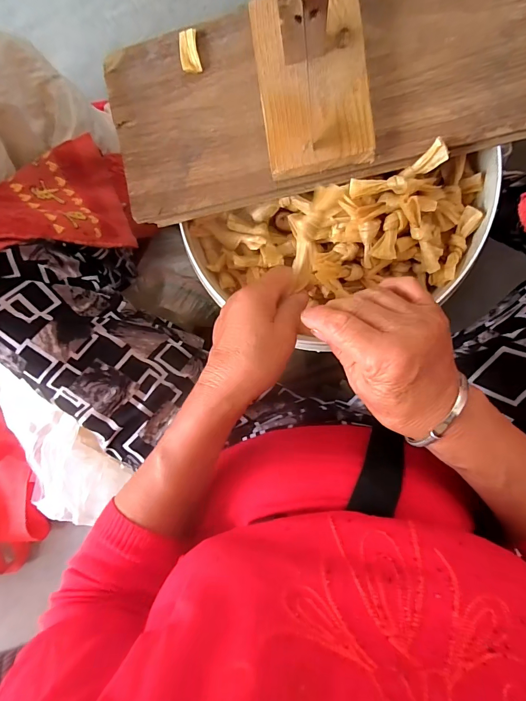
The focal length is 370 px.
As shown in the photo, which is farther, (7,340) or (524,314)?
(7,340)

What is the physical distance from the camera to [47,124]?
454 mm

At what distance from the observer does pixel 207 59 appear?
34.3 cm

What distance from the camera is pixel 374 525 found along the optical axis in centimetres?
23.9

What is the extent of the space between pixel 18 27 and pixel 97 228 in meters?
0.646

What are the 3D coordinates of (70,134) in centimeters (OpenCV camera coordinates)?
(-24.3, -27.4, 47.0)

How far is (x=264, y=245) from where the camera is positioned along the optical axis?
0.388 metres

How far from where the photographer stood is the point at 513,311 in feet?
1.090

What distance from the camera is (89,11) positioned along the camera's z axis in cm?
68.2

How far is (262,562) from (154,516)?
3.87 inches

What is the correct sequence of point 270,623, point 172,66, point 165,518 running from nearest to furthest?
point 270,623 < point 165,518 < point 172,66

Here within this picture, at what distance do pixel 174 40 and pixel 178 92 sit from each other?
0.044m

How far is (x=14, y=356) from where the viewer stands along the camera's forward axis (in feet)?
1.201

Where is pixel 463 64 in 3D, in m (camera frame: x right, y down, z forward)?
(0.168, -0.239, 0.310)

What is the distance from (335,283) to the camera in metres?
0.380

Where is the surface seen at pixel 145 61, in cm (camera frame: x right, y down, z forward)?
(-11.1, -27.2, 34.9)

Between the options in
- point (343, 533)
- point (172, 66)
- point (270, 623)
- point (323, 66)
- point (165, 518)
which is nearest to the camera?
point (270, 623)

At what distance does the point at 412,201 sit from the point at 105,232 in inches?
13.71

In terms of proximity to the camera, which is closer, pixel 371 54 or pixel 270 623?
pixel 270 623

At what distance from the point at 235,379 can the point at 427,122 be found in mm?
276

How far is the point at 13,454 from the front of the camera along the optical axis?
0.731 metres

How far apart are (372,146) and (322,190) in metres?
0.063

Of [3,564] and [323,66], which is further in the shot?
[3,564]
